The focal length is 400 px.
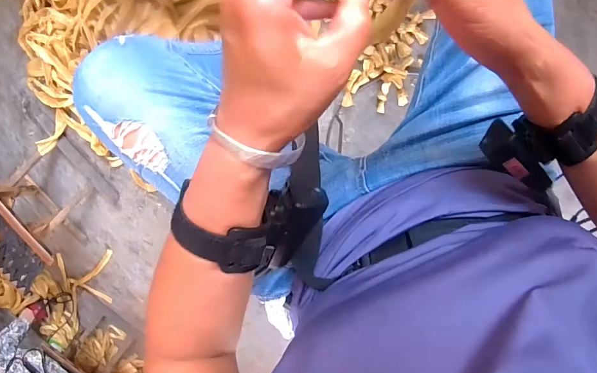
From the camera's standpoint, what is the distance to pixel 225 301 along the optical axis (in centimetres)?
26.8

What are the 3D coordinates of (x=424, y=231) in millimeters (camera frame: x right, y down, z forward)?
(110, 40, 331)

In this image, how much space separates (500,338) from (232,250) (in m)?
0.166

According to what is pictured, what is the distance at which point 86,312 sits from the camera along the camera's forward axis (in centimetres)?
130.8

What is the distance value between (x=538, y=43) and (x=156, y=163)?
0.335 m

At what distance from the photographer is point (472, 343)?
0.609 feet

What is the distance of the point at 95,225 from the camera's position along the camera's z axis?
1109mm

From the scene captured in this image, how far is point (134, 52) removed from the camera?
0.340 m

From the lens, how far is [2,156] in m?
1.039

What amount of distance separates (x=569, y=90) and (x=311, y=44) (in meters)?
0.174

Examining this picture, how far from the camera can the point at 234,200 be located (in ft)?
0.736

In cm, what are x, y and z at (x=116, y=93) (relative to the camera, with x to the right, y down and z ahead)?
(-16.9, -8.4, 33.1)

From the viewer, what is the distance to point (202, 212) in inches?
9.11

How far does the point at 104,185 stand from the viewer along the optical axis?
1.003m

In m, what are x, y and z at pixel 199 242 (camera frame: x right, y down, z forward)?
(-0.061, 0.036, 0.239)
